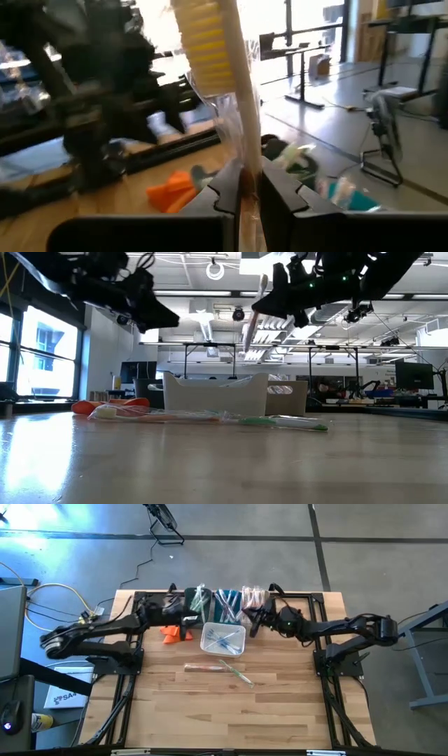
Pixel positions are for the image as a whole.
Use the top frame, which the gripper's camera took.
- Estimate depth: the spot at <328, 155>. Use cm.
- Around 203.1 cm
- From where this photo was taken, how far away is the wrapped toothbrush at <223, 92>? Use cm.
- Around 8.7 cm
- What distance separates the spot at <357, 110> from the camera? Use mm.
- Around 2813 mm
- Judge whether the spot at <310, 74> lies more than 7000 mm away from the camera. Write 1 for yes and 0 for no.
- 0
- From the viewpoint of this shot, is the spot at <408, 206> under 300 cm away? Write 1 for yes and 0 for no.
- 1
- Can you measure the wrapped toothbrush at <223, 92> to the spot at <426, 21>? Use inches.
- Around 131.4 in
